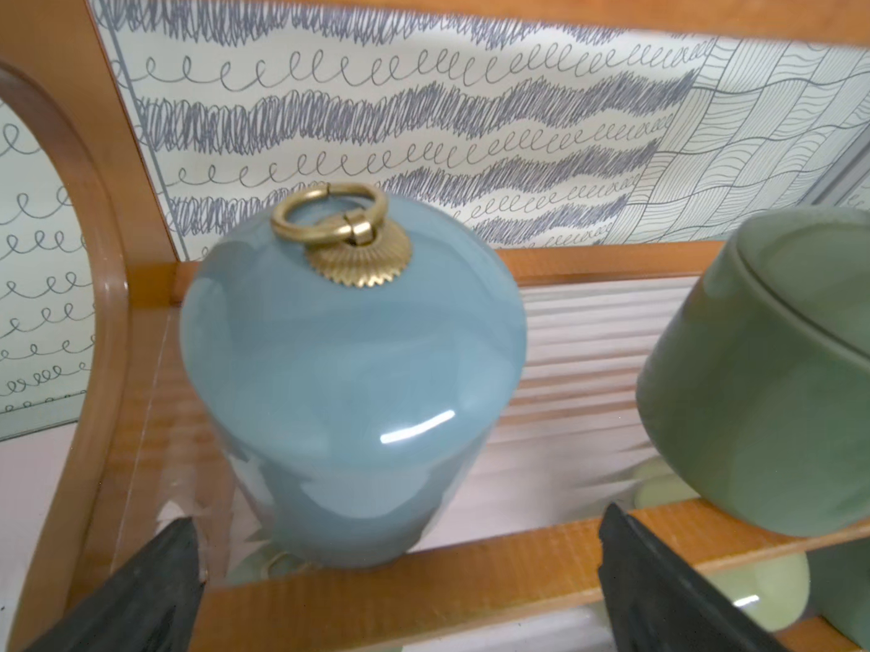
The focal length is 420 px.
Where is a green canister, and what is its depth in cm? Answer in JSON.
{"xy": [821, 381], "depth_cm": 10.3}
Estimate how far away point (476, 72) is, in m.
0.268
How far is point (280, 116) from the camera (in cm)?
24.1
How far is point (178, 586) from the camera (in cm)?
8.6
